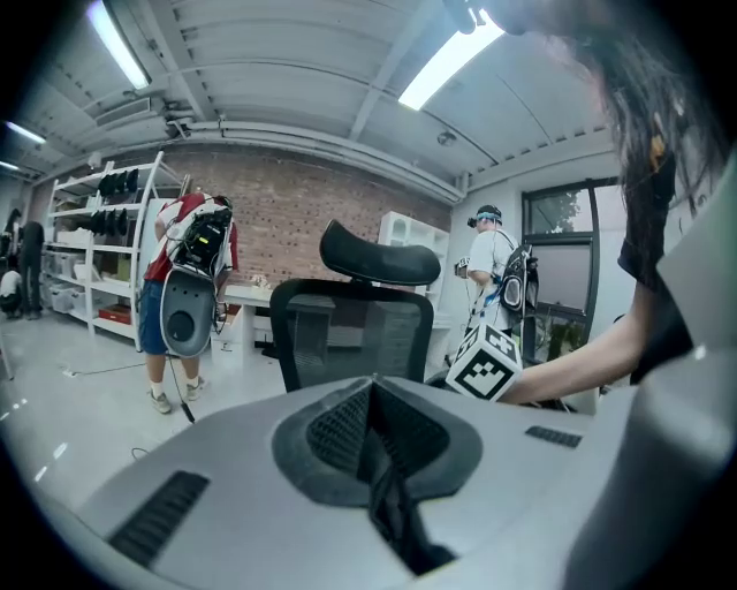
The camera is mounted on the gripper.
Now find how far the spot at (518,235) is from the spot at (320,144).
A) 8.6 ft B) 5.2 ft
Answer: A) 8.6 ft
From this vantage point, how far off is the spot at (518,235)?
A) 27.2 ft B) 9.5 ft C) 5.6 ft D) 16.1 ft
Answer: C) 5.6 ft
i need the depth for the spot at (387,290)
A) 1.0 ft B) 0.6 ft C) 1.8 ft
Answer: C) 1.8 ft
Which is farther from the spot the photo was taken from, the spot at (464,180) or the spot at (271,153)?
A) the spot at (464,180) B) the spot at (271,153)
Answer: A) the spot at (464,180)
